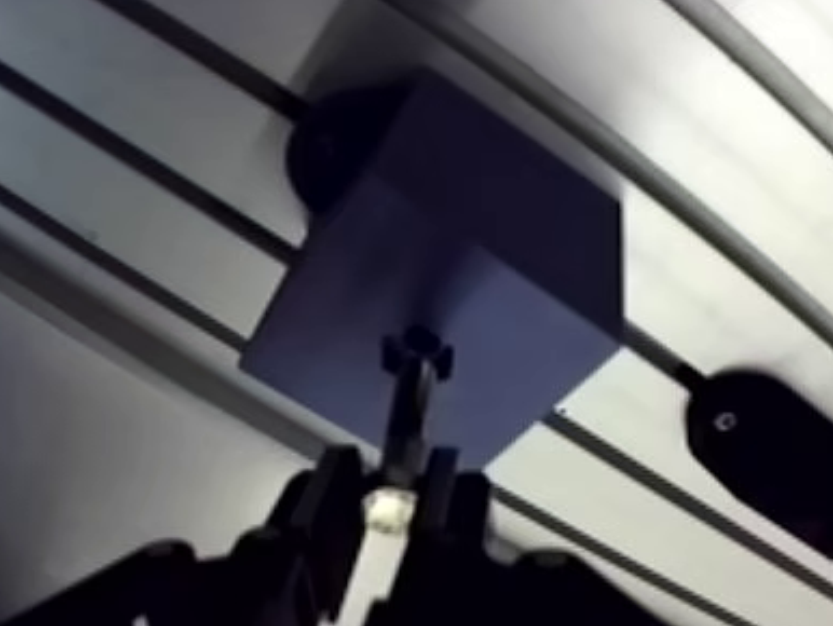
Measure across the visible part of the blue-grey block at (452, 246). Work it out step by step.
True size ~ 9.5 cm
Edges: (345, 425), (520, 135)
Apparent size = sqrt((520 - 345)**2 + (425 - 135)**2) = 339 px
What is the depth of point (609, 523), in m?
0.356
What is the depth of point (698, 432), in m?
0.302
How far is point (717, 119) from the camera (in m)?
0.229
